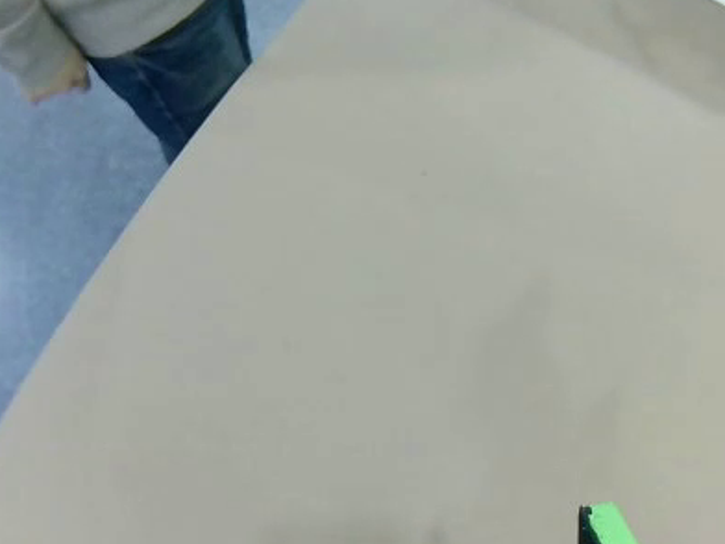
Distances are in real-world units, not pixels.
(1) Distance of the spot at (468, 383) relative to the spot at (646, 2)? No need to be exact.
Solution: Best guess: 440 mm.
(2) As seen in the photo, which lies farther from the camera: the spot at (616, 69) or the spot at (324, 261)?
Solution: The spot at (616, 69) is more distant.
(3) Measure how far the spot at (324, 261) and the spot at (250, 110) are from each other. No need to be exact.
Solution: Somewhere around 155 mm.
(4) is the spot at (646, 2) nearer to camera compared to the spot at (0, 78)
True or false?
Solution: True.
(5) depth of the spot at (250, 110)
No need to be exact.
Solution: That's 544 mm.
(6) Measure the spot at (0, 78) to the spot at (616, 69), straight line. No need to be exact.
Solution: Looks like 1754 mm.
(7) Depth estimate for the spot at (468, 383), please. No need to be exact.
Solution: About 447 mm.
